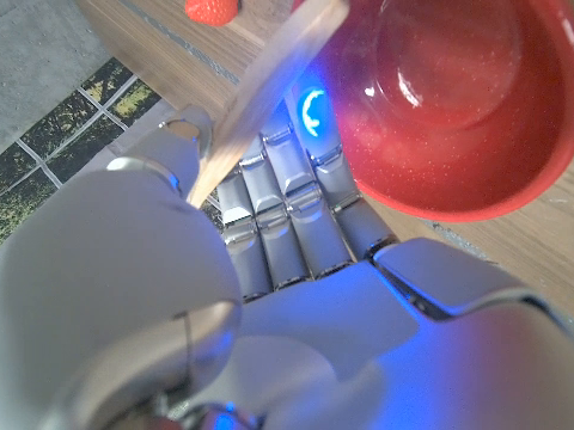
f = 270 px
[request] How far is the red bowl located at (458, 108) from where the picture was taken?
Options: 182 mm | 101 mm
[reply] 182 mm
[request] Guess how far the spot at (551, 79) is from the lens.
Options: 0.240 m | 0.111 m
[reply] 0.111 m
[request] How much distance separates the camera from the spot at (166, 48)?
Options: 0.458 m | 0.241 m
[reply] 0.458 m
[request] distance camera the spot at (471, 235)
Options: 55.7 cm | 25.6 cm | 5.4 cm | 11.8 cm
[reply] 25.6 cm
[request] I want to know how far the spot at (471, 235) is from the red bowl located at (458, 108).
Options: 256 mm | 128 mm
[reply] 128 mm
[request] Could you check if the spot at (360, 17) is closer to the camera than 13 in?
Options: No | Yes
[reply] Yes
